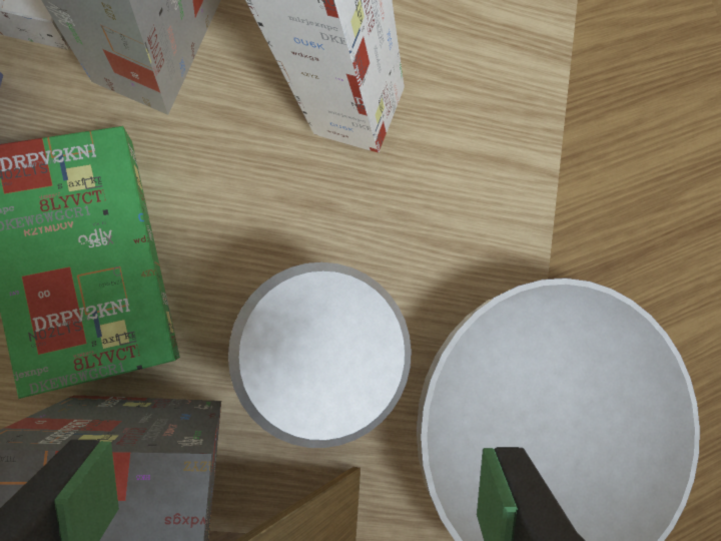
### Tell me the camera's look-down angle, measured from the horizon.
~77°.

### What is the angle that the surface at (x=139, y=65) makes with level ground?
~90°.

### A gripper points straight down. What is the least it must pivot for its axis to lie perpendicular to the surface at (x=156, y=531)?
~0°.

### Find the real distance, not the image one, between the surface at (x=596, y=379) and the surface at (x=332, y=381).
~20.5 cm.

